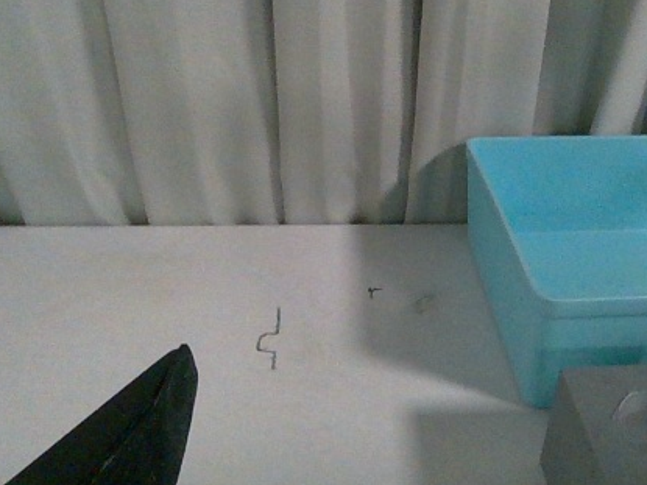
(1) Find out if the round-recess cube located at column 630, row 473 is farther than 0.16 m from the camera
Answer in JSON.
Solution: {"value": true}
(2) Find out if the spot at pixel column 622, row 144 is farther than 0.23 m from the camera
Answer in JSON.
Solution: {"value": true}
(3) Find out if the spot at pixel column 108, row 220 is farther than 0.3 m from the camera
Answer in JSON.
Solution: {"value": true}
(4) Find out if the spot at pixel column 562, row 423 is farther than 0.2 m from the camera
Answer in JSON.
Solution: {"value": true}
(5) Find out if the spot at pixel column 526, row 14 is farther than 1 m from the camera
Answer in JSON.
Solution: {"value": false}
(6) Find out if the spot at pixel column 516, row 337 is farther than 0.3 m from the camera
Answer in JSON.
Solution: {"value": true}
